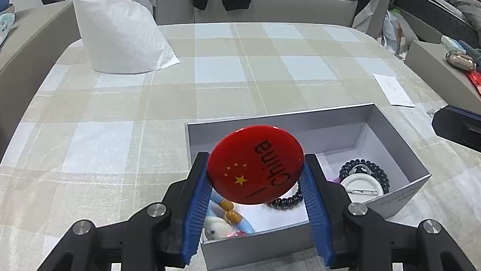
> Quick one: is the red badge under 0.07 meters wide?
yep
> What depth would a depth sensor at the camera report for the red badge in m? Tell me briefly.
0.103 meters or so.
